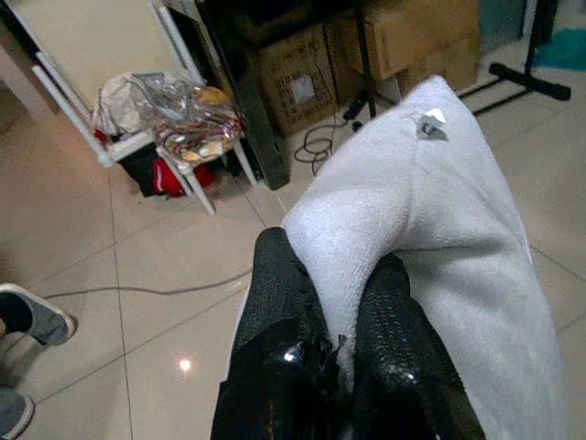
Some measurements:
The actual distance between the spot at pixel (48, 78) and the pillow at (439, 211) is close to 151.9 cm.
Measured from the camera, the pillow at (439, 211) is 9.6 cm away.
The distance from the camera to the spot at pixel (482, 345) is 9.8 cm.
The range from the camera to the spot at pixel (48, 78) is 125.3 cm.
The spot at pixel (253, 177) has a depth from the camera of 139.2 cm.
